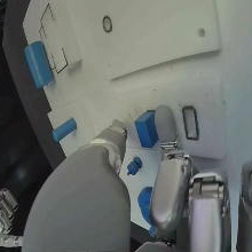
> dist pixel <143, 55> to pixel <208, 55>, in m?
0.050 m.
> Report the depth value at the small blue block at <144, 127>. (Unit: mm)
128 mm.
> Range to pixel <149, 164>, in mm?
183 mm.
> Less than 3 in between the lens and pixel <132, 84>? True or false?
False.
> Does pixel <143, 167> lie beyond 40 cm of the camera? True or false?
False.
